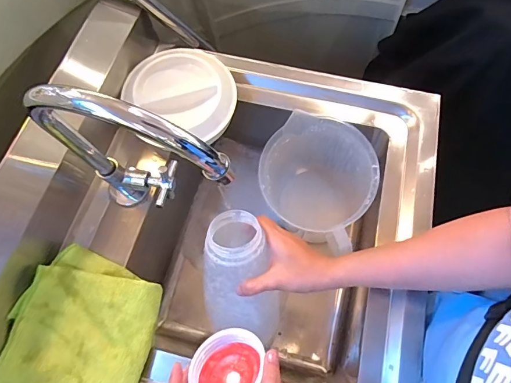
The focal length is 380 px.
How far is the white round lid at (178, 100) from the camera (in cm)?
53.4
